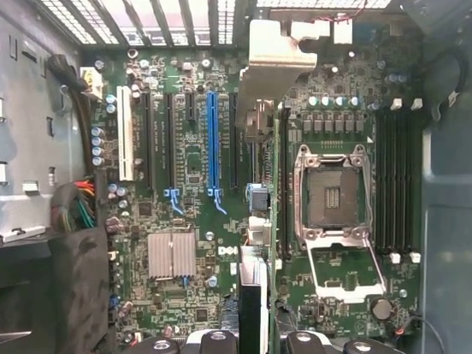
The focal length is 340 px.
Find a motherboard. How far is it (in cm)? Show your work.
Pixel: (189, 182)
Edge pixels: (109, 201), (419, 177)
Span in pixels = √((419 − 109)² + (201 − 177)²) = 311 px
True span ≈ 30.6 cm
Depth = focal length × true span / span in pixels = 340 × 30.6 / 311 = 33.5 cm
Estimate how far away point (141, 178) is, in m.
0.32
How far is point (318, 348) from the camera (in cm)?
9.9
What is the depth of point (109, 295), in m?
0.32
